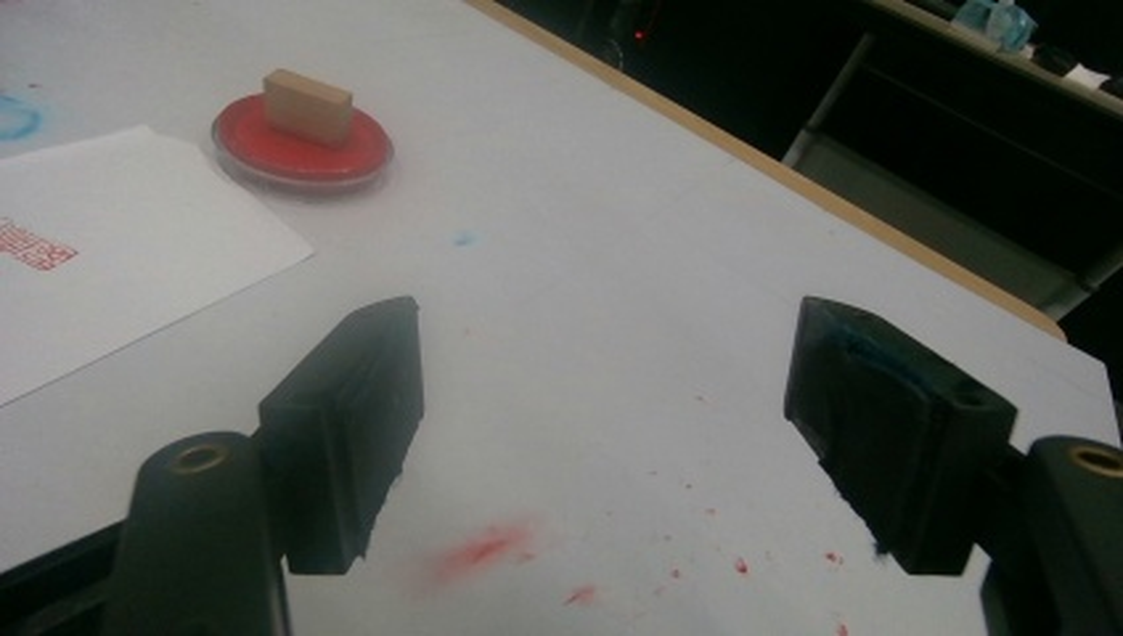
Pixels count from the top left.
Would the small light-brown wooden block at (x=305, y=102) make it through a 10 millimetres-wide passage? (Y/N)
N
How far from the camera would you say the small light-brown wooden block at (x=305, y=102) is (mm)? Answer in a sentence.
From the viewpoint of this photo, the small light-brown wooden block at (x=305, y=102) is 253 millimetres away.
